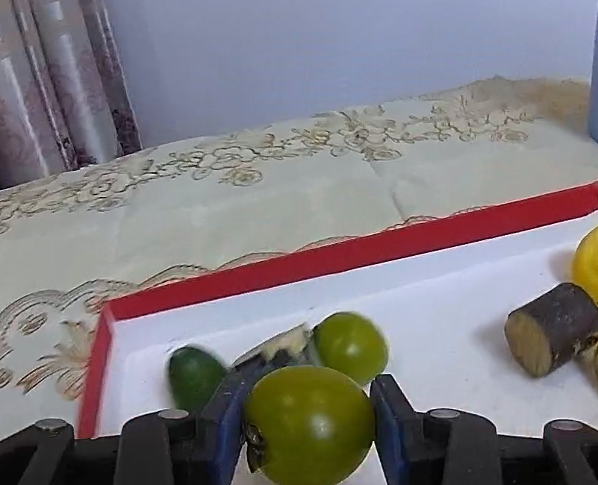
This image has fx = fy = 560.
Q1. Depth check: which is nearer the camera, pixel x=168, y=39 or pixel x=19, y=200?
A1. pixel x=19, y=200

Q2. Compute the depth of pixel x=152, y=9 in camera coordinates. I need it in centimeters.
A2. 115.1 centimetres

Q3. 100 centimetres: is pixel x=484, y=89 farther than that from the camera?
A3. no

